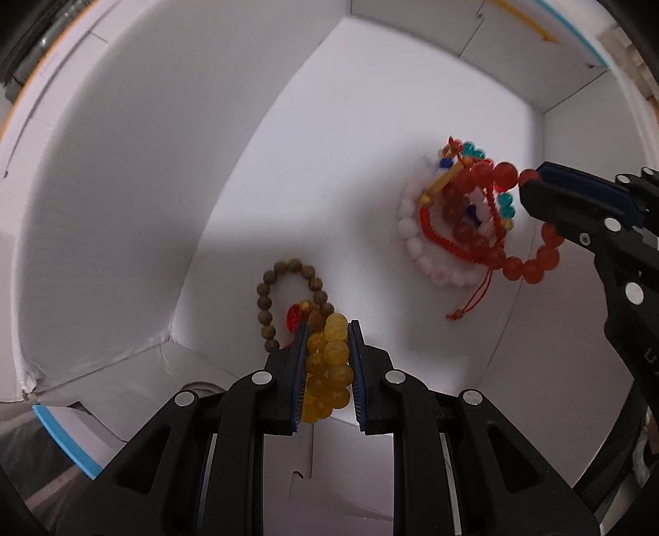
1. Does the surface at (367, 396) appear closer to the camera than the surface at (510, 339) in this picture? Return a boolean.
true
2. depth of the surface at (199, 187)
123 mm
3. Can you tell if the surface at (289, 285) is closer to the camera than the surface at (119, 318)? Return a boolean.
false
